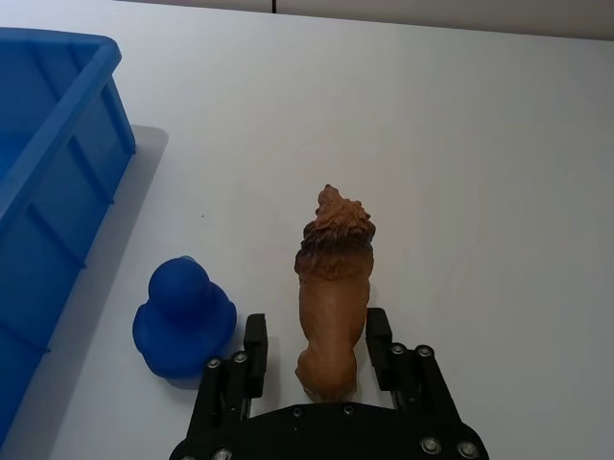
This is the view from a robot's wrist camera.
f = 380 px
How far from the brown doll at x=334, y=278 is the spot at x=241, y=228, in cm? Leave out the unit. 9.1
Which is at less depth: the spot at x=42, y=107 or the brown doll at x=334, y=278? brown doll at x=334, y=278
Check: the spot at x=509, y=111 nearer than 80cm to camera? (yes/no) yes
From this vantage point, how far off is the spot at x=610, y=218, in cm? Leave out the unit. 25.7
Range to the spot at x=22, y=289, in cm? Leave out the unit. 16.3
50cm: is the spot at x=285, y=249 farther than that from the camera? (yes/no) no
